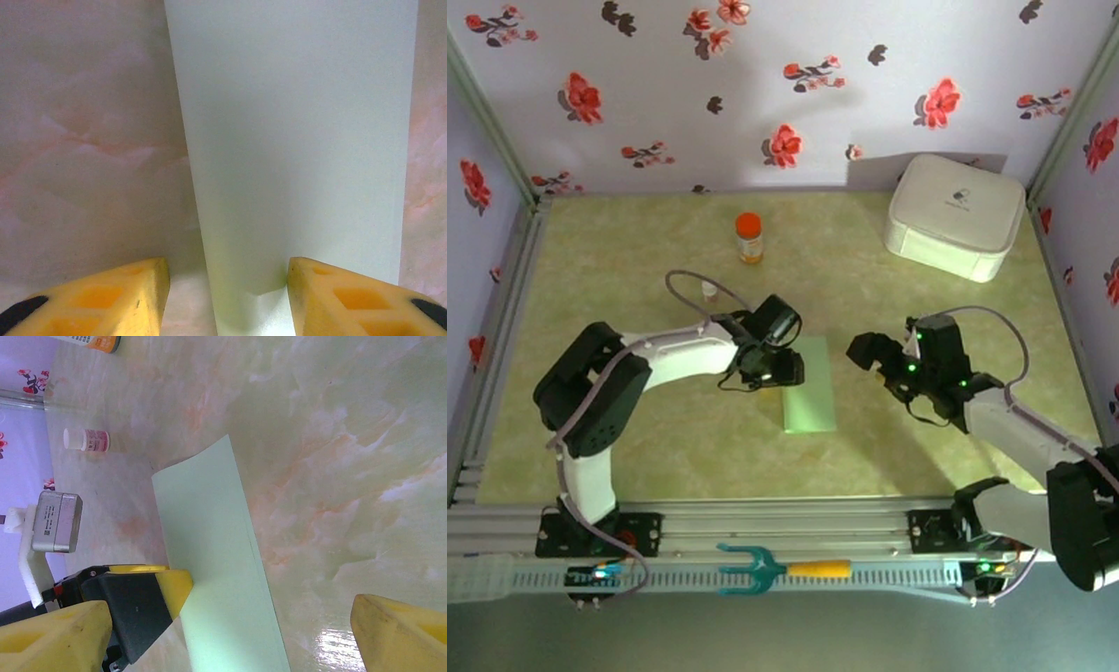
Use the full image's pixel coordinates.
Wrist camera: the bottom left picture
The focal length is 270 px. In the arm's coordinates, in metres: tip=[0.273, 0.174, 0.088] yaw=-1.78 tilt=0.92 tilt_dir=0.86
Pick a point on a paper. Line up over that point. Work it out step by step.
Paper: at (210, 539)
Where the gripper would land: (339, 567)
Offset right in the picture ≈ -0.108 m
Offset up in the picture ≈ 0.004 m
Picture right, in the arm's axes = (cos(yaw), sin(yaw)) = (cos(-1.78), sin(-1.78)) = (-0.208, -0.978)
Picture up, in the arm's axes = (-sin(yaw), cos(yaw)) = (0.978, -0.208)
Move = offset right × picture right + offset up × picture up = -0.108 × (-0.208, -0.978) + 0.004 × (0.978, -0.208) = (0.026, 0.105) m
Goal = tip + move = (0.273, 0.174) + (0.026, 0.105) = (0.299, 0.279) m
Length of the move = √(0.026² + 0.105²) = 0.108 m
Already lined up (within 0.02 m)? 0.108 ≥ 0.02, so no
